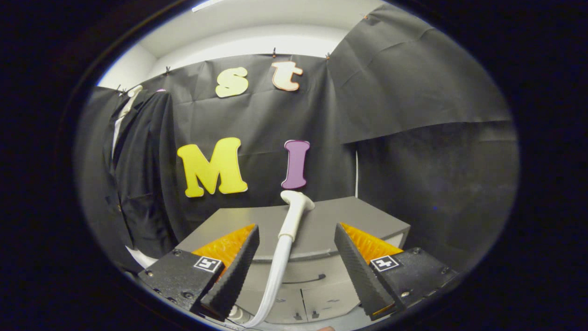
Looking at this photo, what's the depth of pixel (227, 158)? I need it in inches. No need to be exact. Say it as you would aloud. twenty-eight inches
From this vantage point, how far off is pixel (211, 69)? I need it in inches. No need to be exact. Say it as you would aloud. twenty-six inches
Depth reading at pixel (407, 186)? I need it in inches. No need to be exact. Say it as you would aloud. seventeen inches
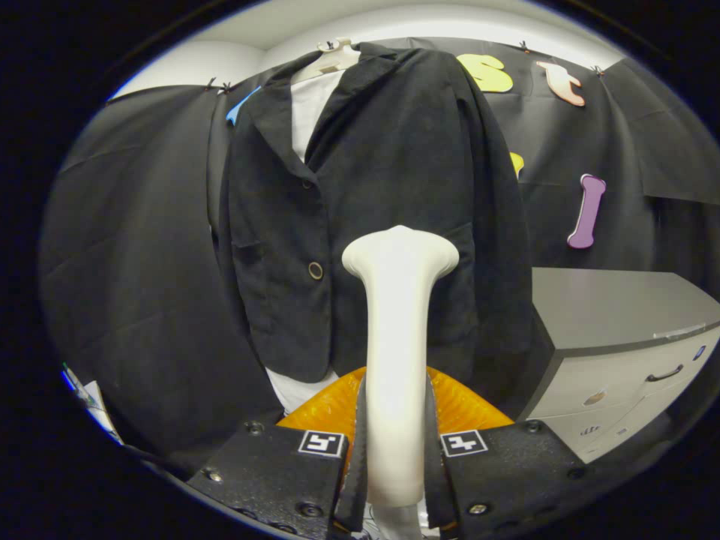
Looking at this photo, what's the depth of pixel (586, 165)? I need it in inches. No need to be exact. Say it as you would aloud. seventeen inches
From this vantage point, how far off is pixel (340, 210)? I need it in inches. No need to be exact. Say it as you would aloud. eleven inches
Depth reading at pixel (556, 184)? I need it in inches. No need to be exact. Say it as you would aloud. twenty inches
